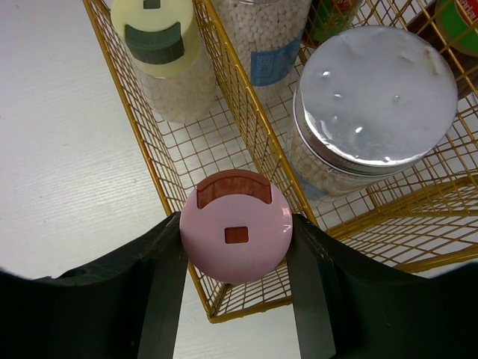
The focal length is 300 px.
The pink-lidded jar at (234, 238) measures 0.047 meters across.
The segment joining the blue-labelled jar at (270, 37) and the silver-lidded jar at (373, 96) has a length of 0.079 meters.
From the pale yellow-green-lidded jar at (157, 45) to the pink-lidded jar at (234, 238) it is 0.112 meters.
